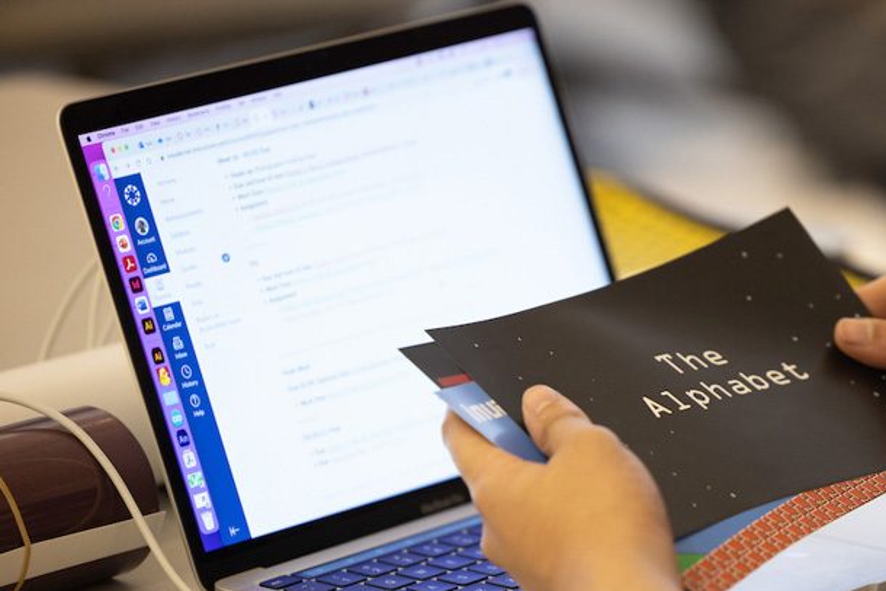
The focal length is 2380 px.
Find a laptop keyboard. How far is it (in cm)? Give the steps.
Position in the image: (416, 581)
Endpoints: (265, 581), (520, 587)
Apparent size = √((520 - 265)² + (587 - 581)²) = 255 px
Actual size ≈ 11.7 cm
Distance = focal length · actual size / apparent size = 2380 · 11.7 / 255 = 109.2 cm
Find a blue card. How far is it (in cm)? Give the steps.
Position in the image: (490, 420)
Endpoints: (442, 388), (543, 461)
Apparent size = √((543 - 442)² + (461 - 388)²) = 125 px
Actual size ≈ 5.1 cm
Distance = focal length · actual size / apparent size = 2380 · 5.1 / 125 = 97.1 cm
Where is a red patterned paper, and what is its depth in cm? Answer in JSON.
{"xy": [792, 527], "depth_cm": 95.3}
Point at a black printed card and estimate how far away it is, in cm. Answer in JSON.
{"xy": [721, 376], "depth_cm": 99.9}
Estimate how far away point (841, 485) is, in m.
0.970
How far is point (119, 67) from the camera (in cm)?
156.4
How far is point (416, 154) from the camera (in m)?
1.203
